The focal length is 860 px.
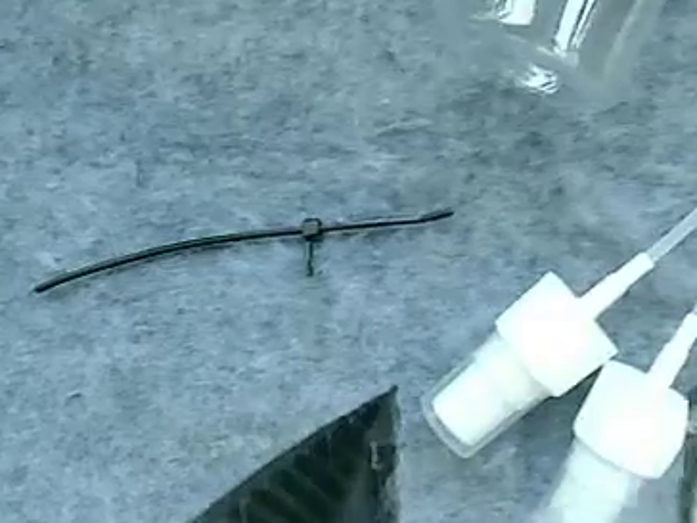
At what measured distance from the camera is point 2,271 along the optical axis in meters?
0.23

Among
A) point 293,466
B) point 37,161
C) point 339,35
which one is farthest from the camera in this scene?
point 37,161

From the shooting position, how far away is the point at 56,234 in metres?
0.23

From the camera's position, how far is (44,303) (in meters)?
0.23

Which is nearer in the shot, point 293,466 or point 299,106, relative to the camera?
point 293,466

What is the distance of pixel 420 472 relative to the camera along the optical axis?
8.00 inches

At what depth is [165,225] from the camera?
22.1 centimetres

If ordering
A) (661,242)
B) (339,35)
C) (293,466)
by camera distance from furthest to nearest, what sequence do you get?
(339,35) > (661,242) > (293,466)

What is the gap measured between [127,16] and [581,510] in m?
0.16

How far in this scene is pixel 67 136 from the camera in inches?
8.99

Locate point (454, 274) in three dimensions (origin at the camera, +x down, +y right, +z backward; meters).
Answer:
(0.003, 0.025, -0.201)

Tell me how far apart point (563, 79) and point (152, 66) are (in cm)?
10.1

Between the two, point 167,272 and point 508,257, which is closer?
point 508,257

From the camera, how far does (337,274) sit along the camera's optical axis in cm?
20.9

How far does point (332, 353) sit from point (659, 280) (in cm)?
7.8

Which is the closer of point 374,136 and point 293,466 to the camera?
point 293,466

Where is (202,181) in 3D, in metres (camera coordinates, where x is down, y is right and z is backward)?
(-0.020, -0.036, -0.218)

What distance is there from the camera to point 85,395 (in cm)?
22.6

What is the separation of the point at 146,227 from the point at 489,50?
9.5 centimetres

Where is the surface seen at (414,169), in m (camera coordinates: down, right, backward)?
(-0.022, 0.016, -0.204)

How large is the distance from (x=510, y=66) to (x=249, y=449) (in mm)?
111

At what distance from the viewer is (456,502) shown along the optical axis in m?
0.20

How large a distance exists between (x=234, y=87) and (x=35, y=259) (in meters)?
0.07
